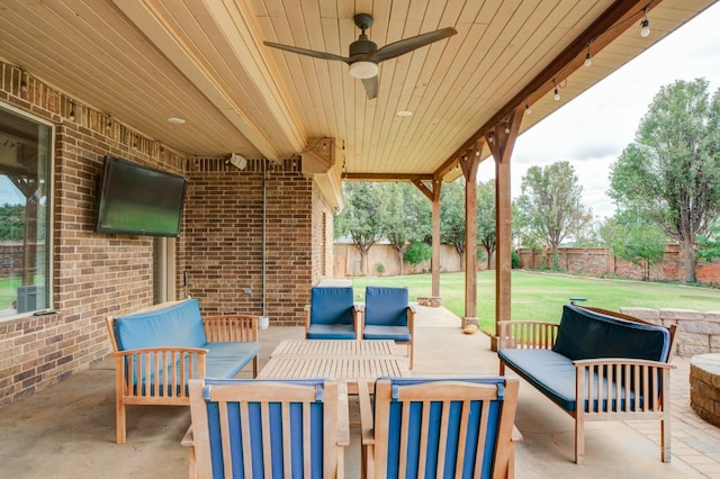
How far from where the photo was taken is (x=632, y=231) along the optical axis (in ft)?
43.8

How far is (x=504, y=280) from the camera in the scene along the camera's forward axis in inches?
187

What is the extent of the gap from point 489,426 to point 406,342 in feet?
8.53

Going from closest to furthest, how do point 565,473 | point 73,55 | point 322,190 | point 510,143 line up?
point 565,473, point 73,55, point 510,143, point 322,190

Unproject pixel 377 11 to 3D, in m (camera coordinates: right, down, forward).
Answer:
(0.12, -1.56, 2.68)

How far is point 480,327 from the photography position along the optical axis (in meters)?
6.88

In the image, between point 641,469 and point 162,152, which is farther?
point 162,152

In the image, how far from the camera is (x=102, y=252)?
4418 mm

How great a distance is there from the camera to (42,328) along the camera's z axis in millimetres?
3496

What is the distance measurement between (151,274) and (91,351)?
154 cm

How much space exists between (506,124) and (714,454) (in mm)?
3611

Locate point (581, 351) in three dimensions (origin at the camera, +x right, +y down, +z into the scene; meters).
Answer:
(1.76, 0.89, 3.12)

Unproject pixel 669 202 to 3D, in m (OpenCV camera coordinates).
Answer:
(9.85, -1.16, 12.43)

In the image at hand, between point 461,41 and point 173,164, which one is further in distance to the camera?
point 173,164

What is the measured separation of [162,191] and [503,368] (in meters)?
4.56

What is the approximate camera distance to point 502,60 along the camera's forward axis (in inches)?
135

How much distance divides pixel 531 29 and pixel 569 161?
65.7 ft

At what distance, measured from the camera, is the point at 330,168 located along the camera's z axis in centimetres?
615

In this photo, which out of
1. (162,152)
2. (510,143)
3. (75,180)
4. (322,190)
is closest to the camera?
(75,180)

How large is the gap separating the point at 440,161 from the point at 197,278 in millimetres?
4996

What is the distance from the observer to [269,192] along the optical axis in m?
6.48

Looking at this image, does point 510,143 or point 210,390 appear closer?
point 210,390

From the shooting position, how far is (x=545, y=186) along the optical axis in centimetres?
2044
